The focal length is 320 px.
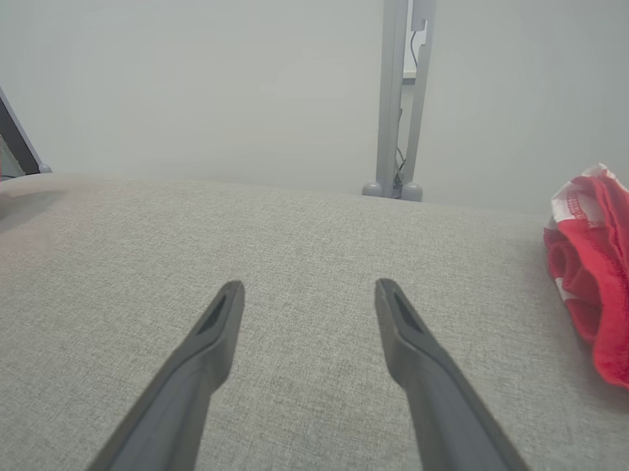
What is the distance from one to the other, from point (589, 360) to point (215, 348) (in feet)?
0.615

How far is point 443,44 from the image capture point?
1.637 ft

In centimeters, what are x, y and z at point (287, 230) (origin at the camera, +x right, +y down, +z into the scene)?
(-2.4, -0.4, 28.3)

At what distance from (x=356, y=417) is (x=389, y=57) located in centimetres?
54.3

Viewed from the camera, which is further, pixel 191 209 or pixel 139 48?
pixel 139 48

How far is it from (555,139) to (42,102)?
1116mm

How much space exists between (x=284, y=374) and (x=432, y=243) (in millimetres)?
157

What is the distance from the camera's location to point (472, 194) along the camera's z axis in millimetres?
625

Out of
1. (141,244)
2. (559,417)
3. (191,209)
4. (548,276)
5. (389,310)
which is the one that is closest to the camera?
(389,310)

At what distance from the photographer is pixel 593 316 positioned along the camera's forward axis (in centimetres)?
17.1

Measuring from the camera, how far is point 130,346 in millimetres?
184

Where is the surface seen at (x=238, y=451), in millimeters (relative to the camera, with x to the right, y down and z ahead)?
(-33, 92, 136)

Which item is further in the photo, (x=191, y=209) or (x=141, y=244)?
(x=191, y=209)

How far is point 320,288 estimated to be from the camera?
0.708ft

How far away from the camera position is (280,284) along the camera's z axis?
22.0cm

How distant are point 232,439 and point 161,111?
734 mm

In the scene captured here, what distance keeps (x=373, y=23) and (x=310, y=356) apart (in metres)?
0.525

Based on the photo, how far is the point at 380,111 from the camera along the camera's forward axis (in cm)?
58.1

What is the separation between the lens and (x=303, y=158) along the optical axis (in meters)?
0.675

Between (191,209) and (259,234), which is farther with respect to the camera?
(191,209)

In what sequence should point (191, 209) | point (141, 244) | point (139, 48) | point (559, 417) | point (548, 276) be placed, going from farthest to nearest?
point (139, 48)
point (191, 209)
point (141, 244)
point (548, 276)
point (559, 417)

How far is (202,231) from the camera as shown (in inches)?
11.31

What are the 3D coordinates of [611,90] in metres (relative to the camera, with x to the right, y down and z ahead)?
(0.431, -0.210, 0.464)
